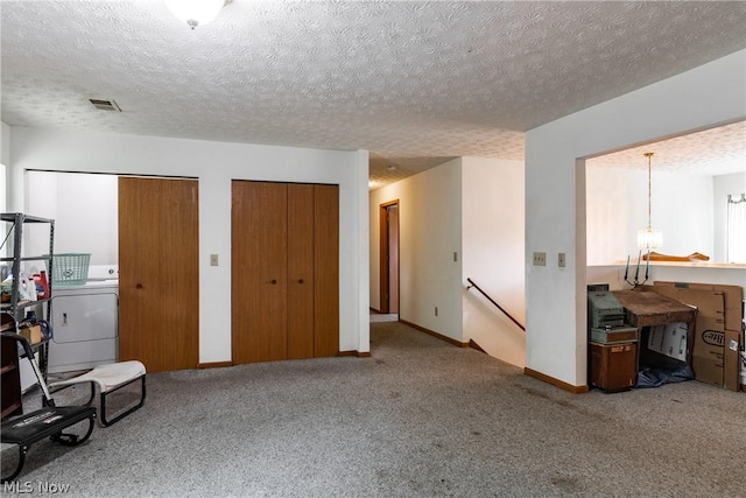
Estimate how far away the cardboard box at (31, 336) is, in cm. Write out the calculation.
Endpoints: (18, 333), (42, 333)
Actual size ≈ 16.5 cm
Apparent size = 42 − 18 = 24 px
Focal length ≈ 410 px
Depth = focal length × actual size ÷ apparent size = 410 × 16.5 ÷ 24 = 281.9 cm
